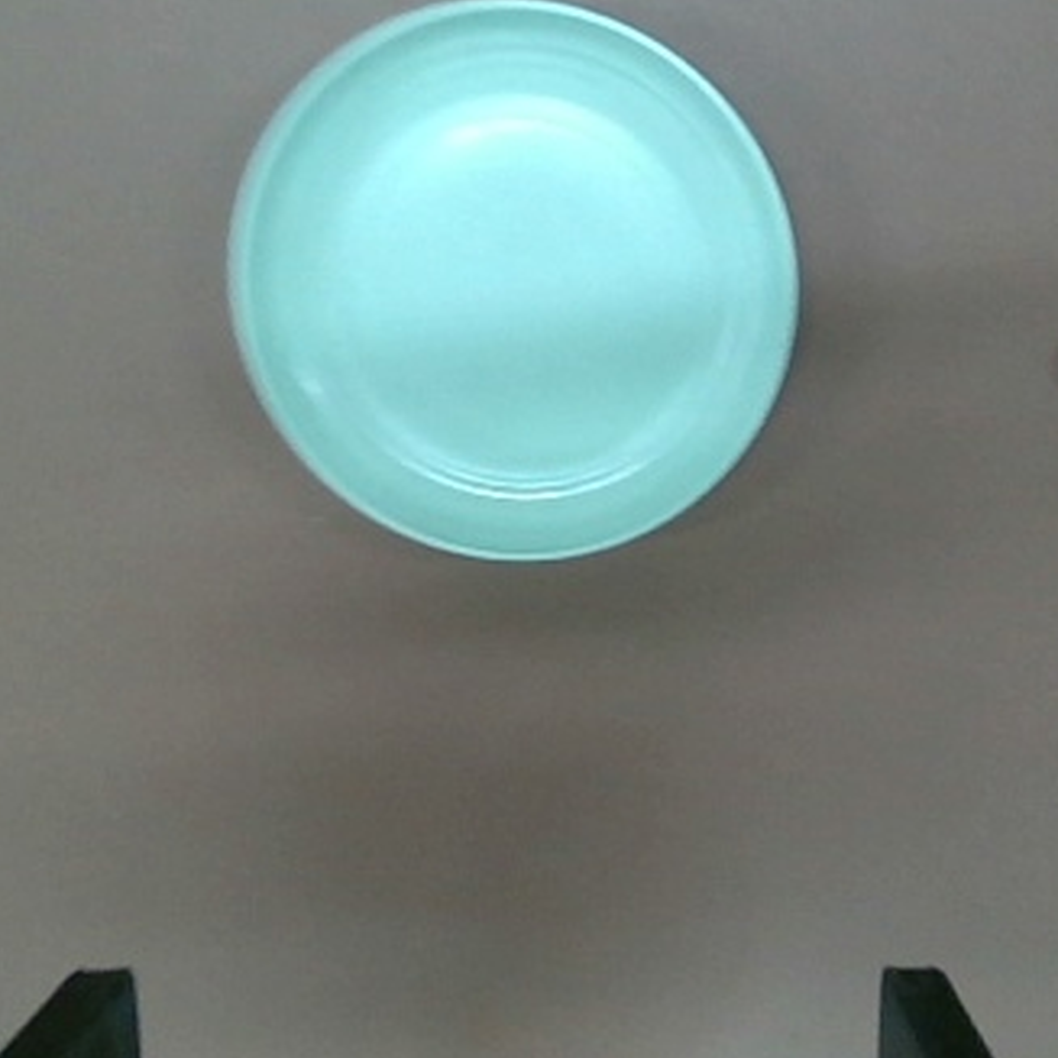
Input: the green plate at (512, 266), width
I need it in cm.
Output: 20cm
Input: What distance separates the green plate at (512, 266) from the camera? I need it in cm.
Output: 46cm
